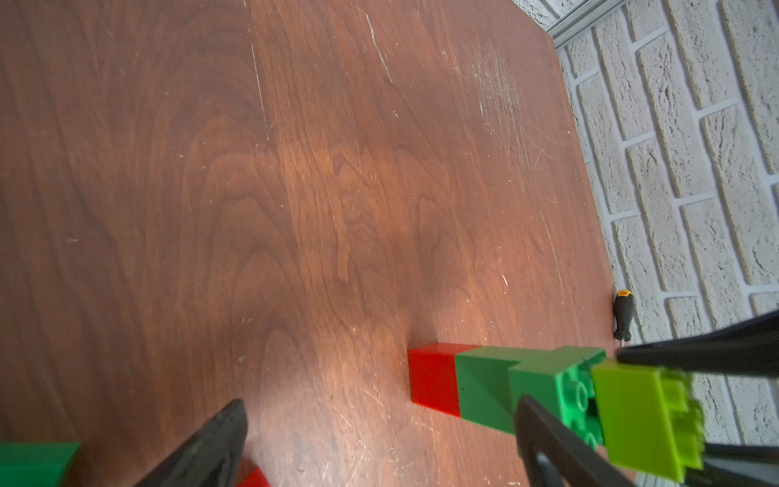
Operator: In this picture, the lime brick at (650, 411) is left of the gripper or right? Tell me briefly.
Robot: From what I can see, right.
